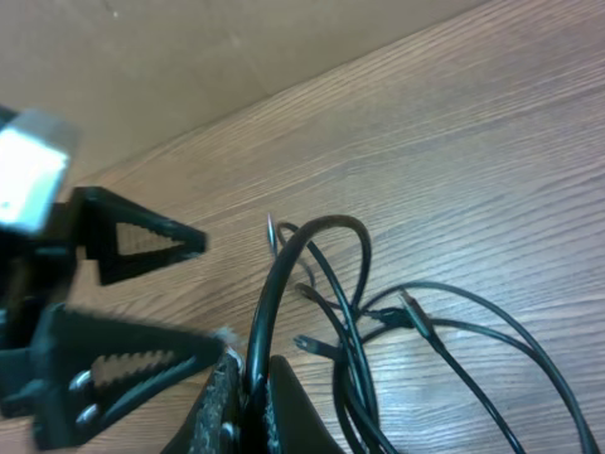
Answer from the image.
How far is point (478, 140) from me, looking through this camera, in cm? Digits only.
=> 48.3
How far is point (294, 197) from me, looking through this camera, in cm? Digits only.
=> 54.3
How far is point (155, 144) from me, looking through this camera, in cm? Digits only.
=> 66.1
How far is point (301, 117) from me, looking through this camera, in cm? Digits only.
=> 58.0
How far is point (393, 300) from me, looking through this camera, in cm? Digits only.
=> 45.8
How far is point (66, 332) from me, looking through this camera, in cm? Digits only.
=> 14.6
